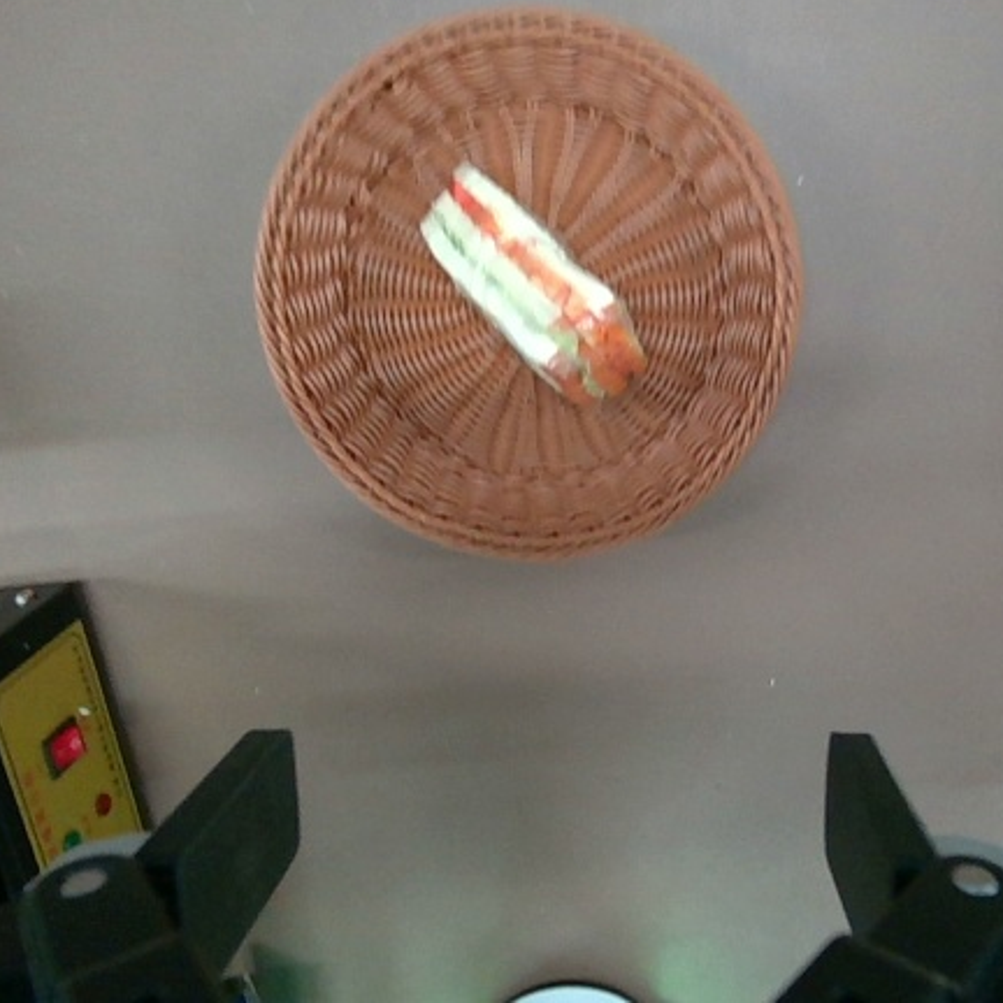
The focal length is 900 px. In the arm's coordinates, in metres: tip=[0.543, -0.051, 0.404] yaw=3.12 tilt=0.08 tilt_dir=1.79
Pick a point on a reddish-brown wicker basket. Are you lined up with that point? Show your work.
Reddish-brown wicker basket: at (569, 107)
Where the gripper would land: (598, 383)
Offset right in the image ≈ -0.013 m
Offset up in the image ≈ 0.157 m
Image right, in the arm's axes = (cos(yaw), sin(yaw)) = (cos(3.12), sin(3.12)) = (-1.000, 0.022)
Image up, in the arm's axes = (-sin(yaw), cos(yaw)) = (-0.022, -1.000)
Move = offset right * image right + offset up * image up = -0.013 * (-1.000, 0.022) + 0.157 * (-0.022, -1.000) = (0.010, -0.157) m
New position = tip + move = (0.543, -0.051) + (0.010, -0.157) = (0.553, -0.208) m
Length of the move = sqrt(0.010^2 + (-0.157)^2) = 0.157 m
Lined up (within 0.02 m)? 0.157 >= 0.02, so no
